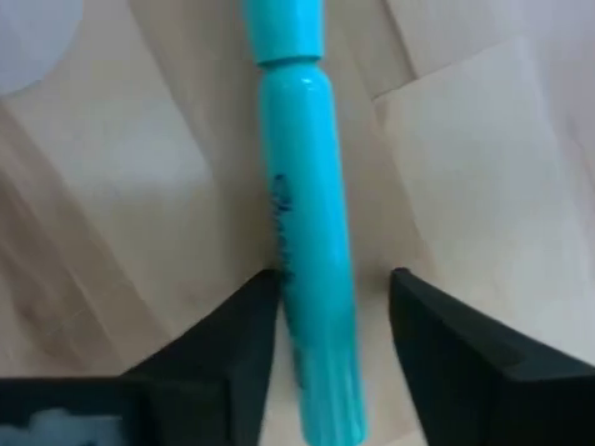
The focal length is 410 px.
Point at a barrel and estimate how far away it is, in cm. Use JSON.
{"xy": [293, 294], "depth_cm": 9.5}
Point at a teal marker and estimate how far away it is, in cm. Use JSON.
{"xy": [305, 237], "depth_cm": 9.1}
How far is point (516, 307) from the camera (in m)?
0.118
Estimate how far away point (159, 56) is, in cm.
9.4
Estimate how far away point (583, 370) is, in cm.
6.0
